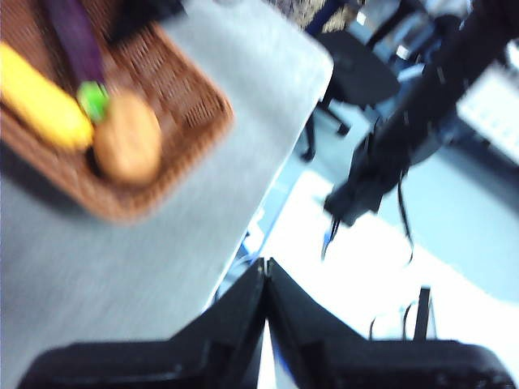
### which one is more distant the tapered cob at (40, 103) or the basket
basket

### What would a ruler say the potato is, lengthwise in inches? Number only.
3.8

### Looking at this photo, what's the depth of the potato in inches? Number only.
14.5

